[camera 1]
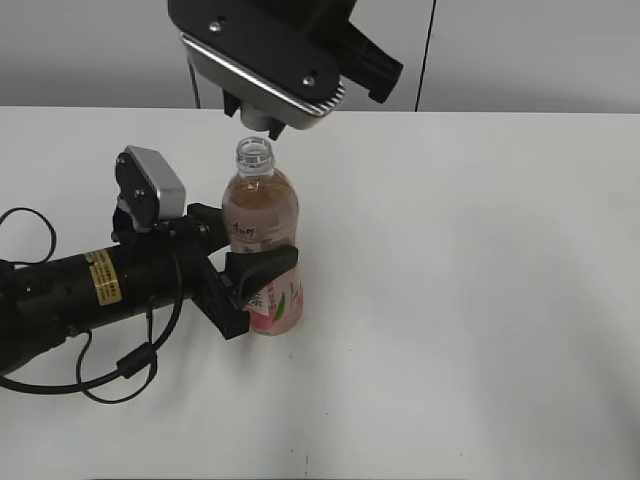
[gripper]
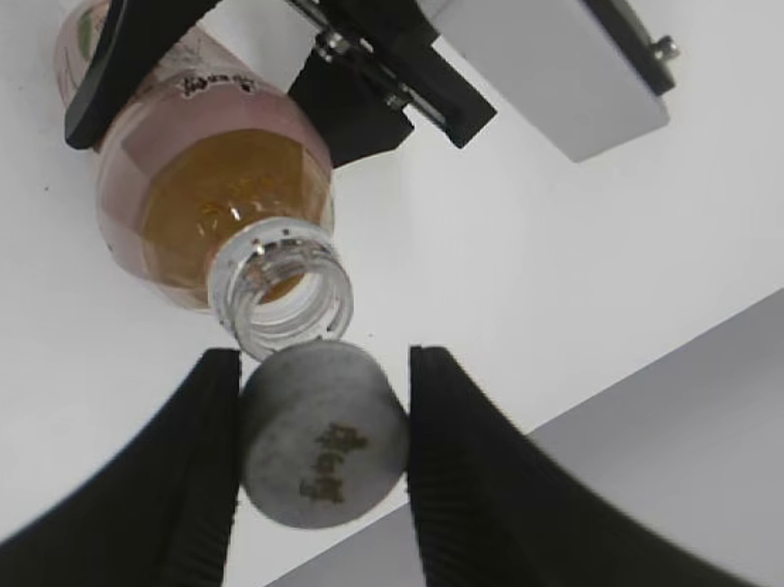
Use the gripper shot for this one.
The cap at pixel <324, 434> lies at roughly 109 mm from the camera.
